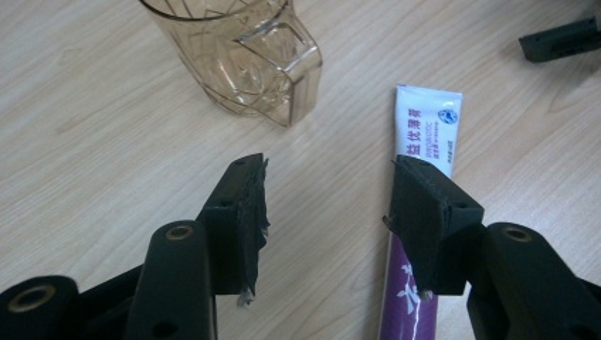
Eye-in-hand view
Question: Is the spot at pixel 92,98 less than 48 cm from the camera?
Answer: Yes

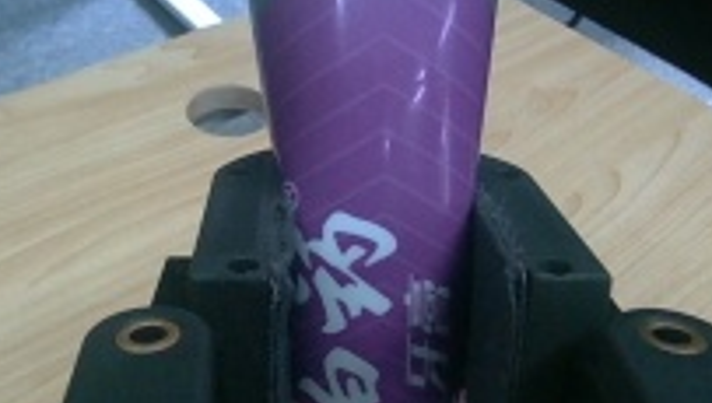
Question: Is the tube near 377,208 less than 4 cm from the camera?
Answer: No

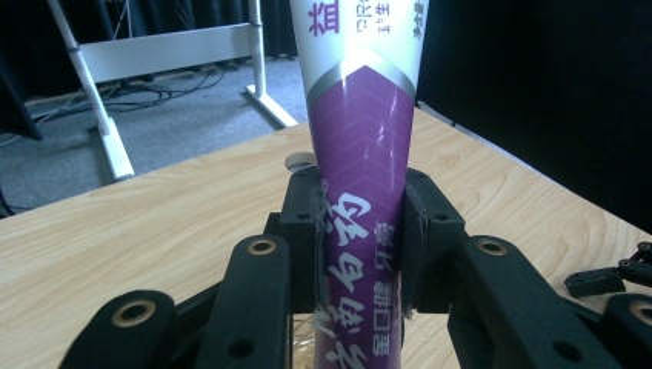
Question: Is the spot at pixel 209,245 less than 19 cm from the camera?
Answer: No

